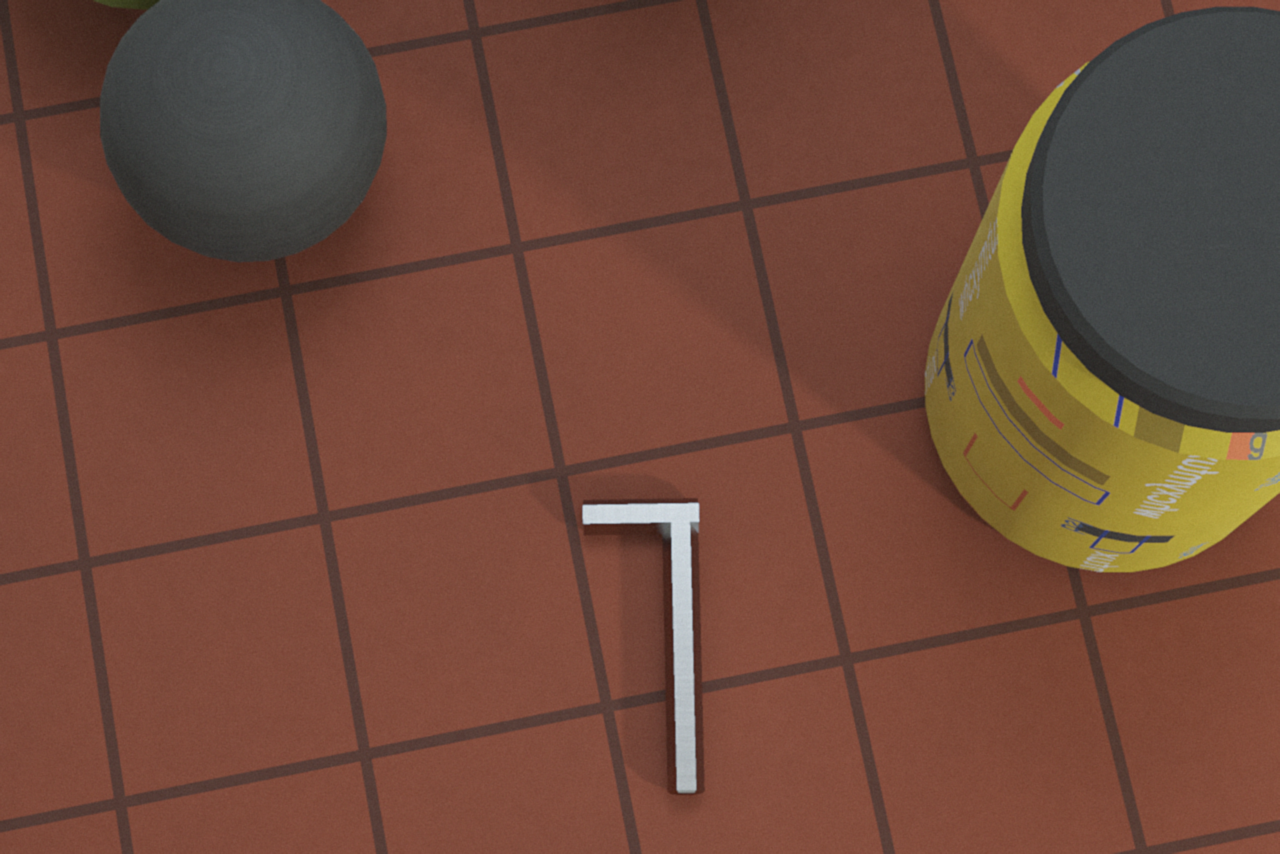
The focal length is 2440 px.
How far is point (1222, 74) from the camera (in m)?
0.460
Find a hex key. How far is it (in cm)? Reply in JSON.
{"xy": [677, 620], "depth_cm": 57.2}
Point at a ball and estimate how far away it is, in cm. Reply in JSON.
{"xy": [243, 124], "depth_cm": 54.1}
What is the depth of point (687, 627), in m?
0.571
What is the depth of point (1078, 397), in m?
0.465
